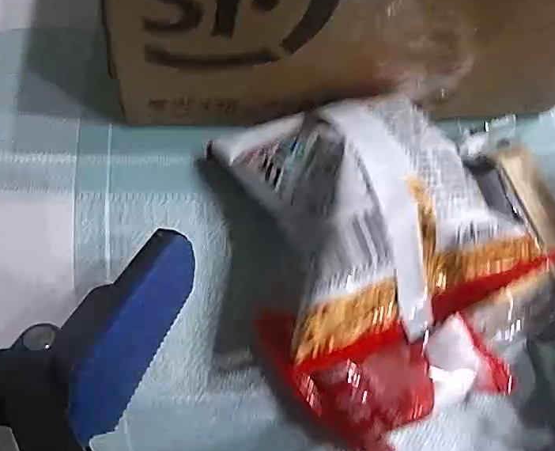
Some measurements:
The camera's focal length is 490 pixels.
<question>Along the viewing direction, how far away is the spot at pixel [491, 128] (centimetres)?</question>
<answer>20.8 centimetres</answer>
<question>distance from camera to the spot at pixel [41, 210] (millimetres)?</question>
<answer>162 millimetres</answer>
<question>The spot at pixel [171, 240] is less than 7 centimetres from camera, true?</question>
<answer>No</answer>
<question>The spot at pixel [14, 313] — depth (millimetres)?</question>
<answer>149 millimetres</answer>
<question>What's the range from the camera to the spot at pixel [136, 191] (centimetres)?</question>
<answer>17.1 centimetres</answer>
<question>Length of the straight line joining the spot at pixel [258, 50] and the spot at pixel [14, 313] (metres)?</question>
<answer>0.121 metres</answer>
